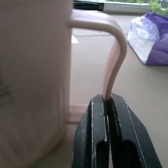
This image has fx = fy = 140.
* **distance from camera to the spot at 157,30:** 20 cm
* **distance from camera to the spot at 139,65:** 22 cm
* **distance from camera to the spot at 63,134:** 11 cm
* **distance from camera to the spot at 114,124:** 7 cm
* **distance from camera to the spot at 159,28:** 20 cm
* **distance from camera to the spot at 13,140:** 8 cm
